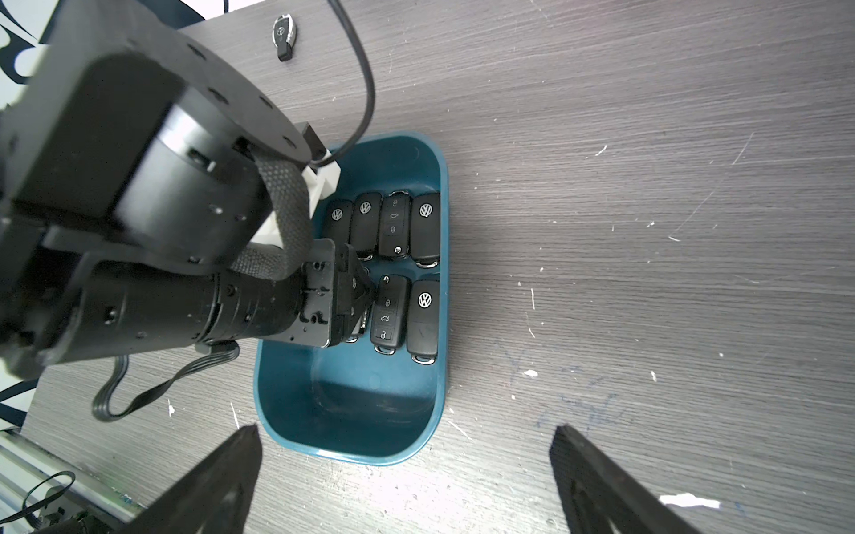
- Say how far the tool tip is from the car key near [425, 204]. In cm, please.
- About 21.7 cm
